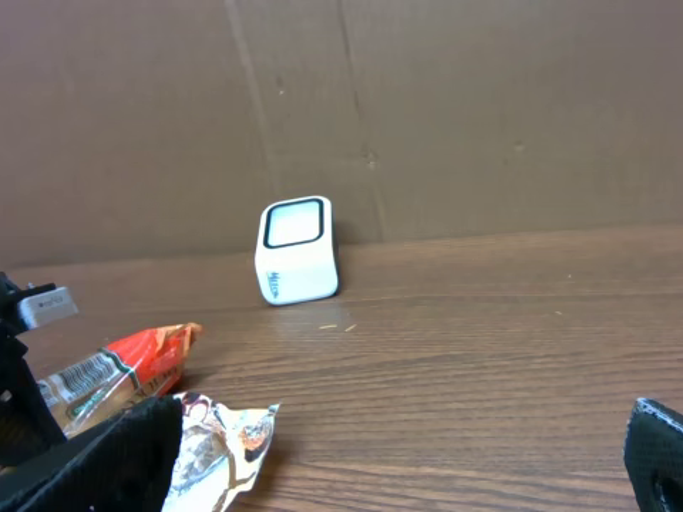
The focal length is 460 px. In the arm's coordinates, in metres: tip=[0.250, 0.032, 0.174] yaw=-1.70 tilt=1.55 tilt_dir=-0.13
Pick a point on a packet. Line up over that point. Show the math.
Packet: pixel (225, 443)
Spot straight below the gripper: below the picture
Error right in the picture ≈ -0.137 m
Error up in the picture ≈ 0.144 m
Picture right, in the arm's axes = (cos(yaw), sin(yaw)) = (cos(-1.70), sin(-1.70)) = (-0.129, -0.992)
Picture up, in the arm's axes = (-sin(yaw), cos(yaw)) = (0.992, -0.129)
Move = error right × picture right + error up × picture up = -0.137 × (-0.129, -0.992) + 0.144 × (0.992, -0.129) = (0.161, 0.117) m
Goal = tip + move = (0.250, 0.032) + (0.161, 0.117) = (0.411, 0.149) m
Length of the move = √(0.161² + 0.117²) = 0.199 m
Lined up already (within 0.02 m)? 0.199 ≥ 0.02, so no
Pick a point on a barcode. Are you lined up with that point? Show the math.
Barcode: pixel (80, 379)
Spot straight below the gripper: below the picture
Error right in the picture ≈ -0.264 m
Error up in the picture ≈ 0.201 m
Picture right, in the arm's axes = (cos(yaw), sin(yaw)) = (cos(-1.70), sin(-1.70)) = (-0.129, -0.992)
Picture up, in the arm's axes = (-sin(yaw), cos(yaw)) = (0.992, -0.129)
Move = error right × picture right + error up × picture up = -0.264 × (-0.129, -0.992) + 0.201 × (0.992, -0.129) = (0.233, 0.236) m
Goal = tip + move = (0.250, 0.032) + (0.233, 0.236) = (0.483, 0.268) m
Length of the move = √(0.233² + 0.236²) = 0.332 m
Lined up (within 0.02 m)? 0.332 ≥ 0.02, so no
